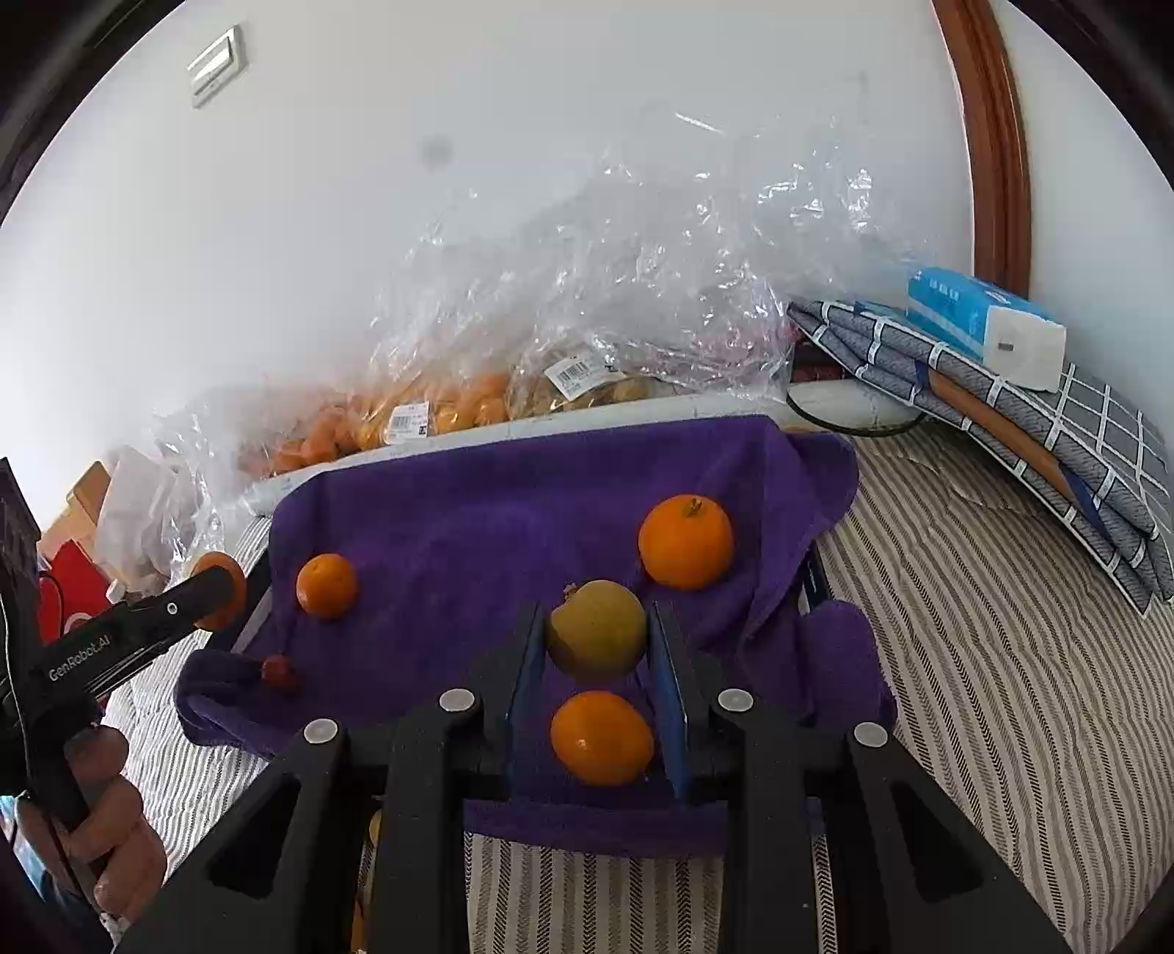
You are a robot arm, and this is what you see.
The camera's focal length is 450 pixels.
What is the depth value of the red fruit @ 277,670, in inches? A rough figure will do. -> It's roughly 7 inches from the lens.
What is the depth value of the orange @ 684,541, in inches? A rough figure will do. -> It's roughly 7 inches from the lens.
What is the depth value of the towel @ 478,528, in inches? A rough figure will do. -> It's roughly 10 inches from the lens.
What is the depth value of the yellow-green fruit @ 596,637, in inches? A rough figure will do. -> It's roughly 4 inches from the lens.
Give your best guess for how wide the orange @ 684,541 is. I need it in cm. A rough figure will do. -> Close to 4 centimetres.
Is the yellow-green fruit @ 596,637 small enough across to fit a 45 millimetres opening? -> yes
